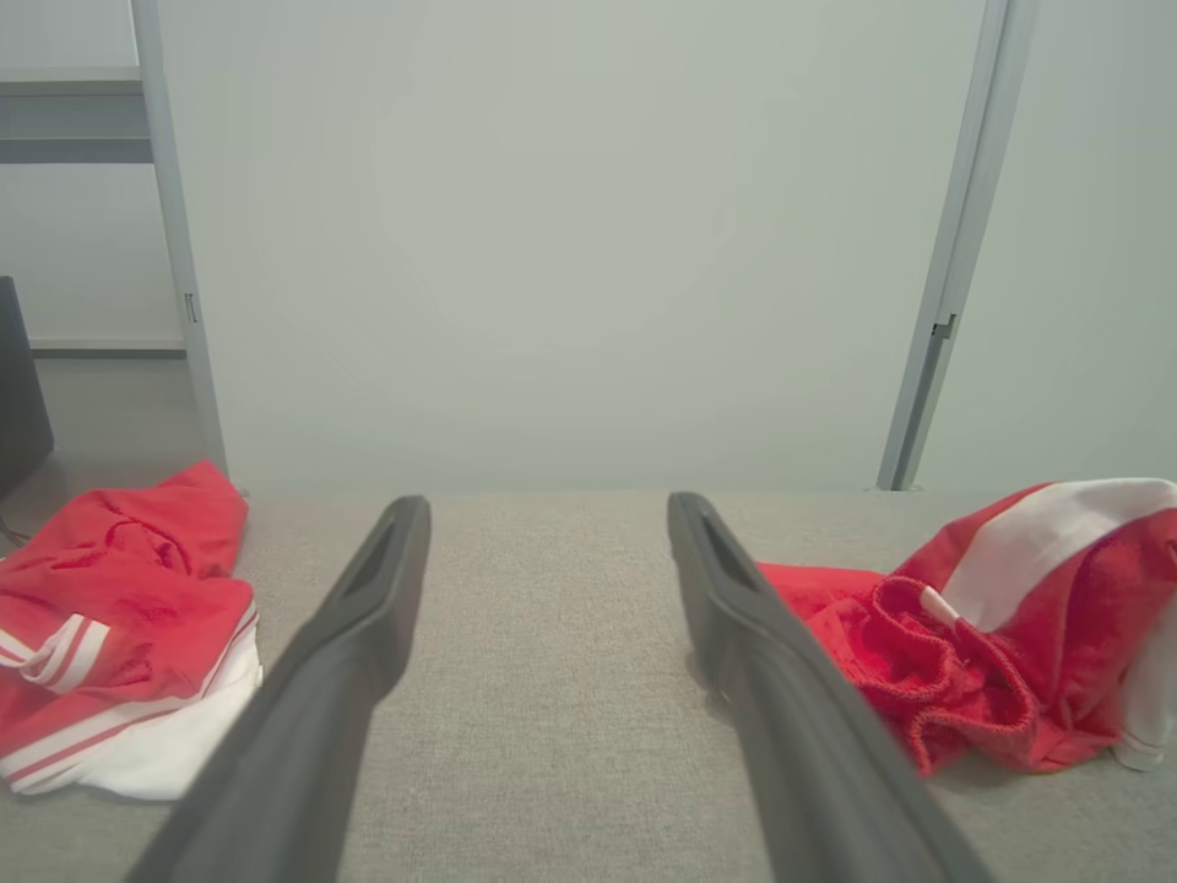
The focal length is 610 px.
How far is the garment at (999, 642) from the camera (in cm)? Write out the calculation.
Physical span ≈ 11.5 cm
Edges: (996, 503), (1003, 761)
Span in pixels = sqrt((1003 - 996)^2 + (761 - 503)^2) = 258 px
Distance = focal length * physical span / span in pixels = 610 * 11.5 / 258 = 27.2 cm
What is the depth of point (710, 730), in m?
0.29
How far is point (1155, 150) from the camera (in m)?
0.76
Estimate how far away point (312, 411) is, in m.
0.82
